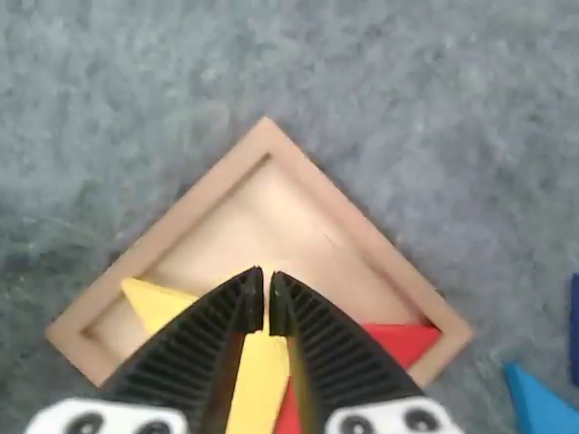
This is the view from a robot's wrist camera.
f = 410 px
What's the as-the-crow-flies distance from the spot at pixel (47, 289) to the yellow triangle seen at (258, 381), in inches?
~3.6 inches
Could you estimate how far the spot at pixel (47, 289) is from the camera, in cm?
Maybe 16.2 centimeters.
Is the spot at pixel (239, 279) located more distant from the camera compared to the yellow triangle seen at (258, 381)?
no
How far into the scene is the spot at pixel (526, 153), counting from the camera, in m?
0.176 meters or so.
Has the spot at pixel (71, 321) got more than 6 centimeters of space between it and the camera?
yes
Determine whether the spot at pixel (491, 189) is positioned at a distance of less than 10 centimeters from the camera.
no
